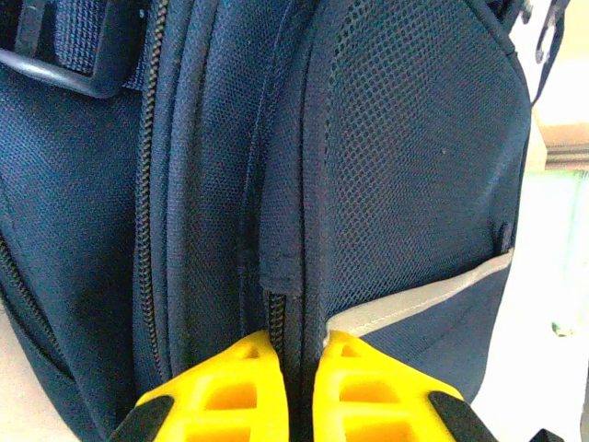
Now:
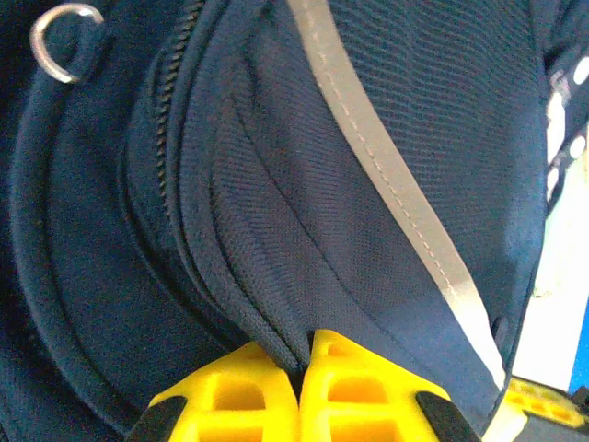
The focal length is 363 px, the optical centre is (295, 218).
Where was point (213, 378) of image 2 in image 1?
on the gripper
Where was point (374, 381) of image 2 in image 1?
on the gripper
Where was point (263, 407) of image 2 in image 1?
on the gripper
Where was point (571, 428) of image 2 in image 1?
out of view
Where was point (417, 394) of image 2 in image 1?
on the gripper
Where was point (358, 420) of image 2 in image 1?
on the gripper
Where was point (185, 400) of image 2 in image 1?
on the gripper
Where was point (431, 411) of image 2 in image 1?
on the gripper
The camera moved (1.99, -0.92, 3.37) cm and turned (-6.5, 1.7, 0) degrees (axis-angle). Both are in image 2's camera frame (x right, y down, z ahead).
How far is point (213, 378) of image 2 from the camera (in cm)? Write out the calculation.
In image 1: it moves with the camera, so can't triangulate
Estimated depth ≈ 7.0 cm
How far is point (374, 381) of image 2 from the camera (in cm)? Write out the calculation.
In image 1: it moves with the camera, so can't triangulate
Estimated depth ≈ 7.0 cm
